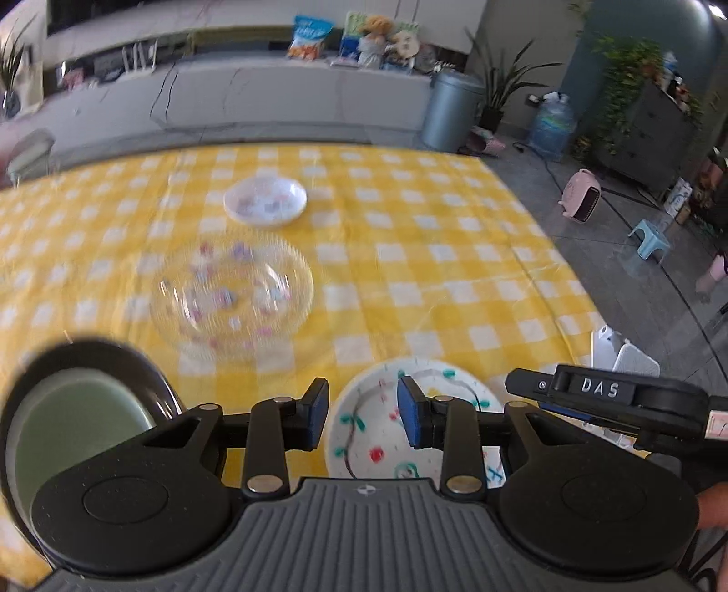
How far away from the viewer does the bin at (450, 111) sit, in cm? About 137 cm.
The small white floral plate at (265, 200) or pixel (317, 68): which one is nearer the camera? I'd say the small white floral plate at (265, 200).
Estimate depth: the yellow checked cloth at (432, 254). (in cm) I'd estimate 37 cm.
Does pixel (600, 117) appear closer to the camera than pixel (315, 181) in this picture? No.
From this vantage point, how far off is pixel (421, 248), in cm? Roughly 38 cm from the viewpoint.
